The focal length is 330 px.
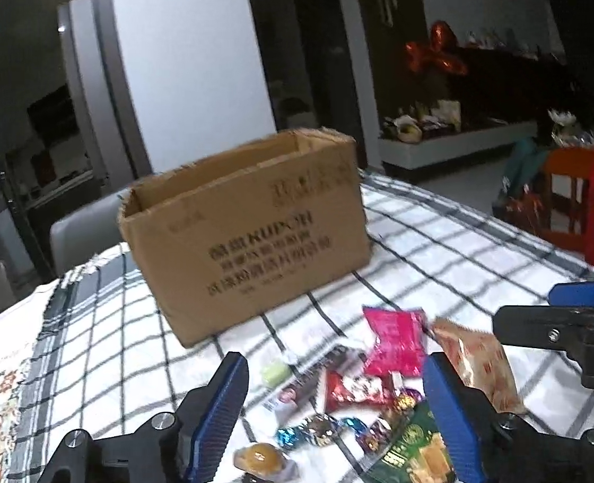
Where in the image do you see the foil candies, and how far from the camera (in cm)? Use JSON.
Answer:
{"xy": [323, 430], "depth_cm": 19.5}

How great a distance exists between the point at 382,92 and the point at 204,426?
2.714 m

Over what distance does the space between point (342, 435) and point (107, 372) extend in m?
0.275

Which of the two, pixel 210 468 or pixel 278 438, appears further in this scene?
pixel 278 438

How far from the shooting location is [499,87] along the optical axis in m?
2.541

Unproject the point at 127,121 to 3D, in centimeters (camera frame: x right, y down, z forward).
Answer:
(-73.7, -52.4, 120.5)

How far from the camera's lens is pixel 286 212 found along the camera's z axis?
0.991ft

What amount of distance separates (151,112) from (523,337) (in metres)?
1.463

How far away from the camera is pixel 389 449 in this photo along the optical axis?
171 millimetres

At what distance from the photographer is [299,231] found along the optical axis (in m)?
0.315

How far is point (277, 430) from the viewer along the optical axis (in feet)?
0.669

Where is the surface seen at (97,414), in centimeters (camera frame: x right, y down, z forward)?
(-21.1, 16.7, 25.4)

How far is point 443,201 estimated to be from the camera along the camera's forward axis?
1.550 feet

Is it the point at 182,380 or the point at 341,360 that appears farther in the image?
the point at 182,380

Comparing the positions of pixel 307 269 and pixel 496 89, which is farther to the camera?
pixel 496 89

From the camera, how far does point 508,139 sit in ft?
8.425

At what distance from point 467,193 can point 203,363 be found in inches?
90.15

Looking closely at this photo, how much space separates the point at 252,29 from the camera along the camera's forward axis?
48.94 inches
